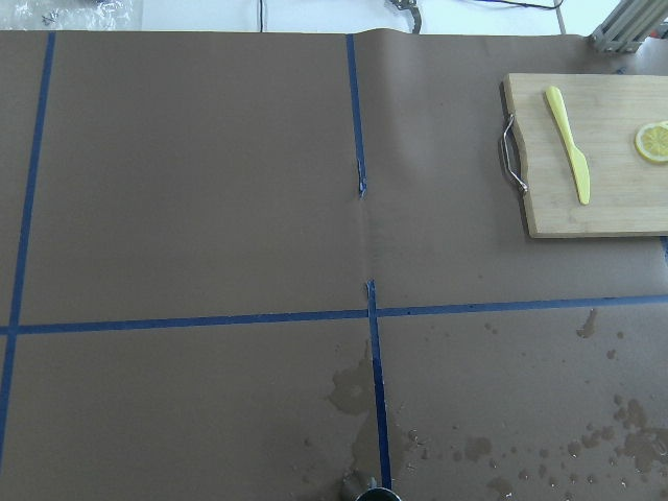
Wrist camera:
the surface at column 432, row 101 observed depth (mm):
667
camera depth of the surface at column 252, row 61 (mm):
658
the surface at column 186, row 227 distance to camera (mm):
584
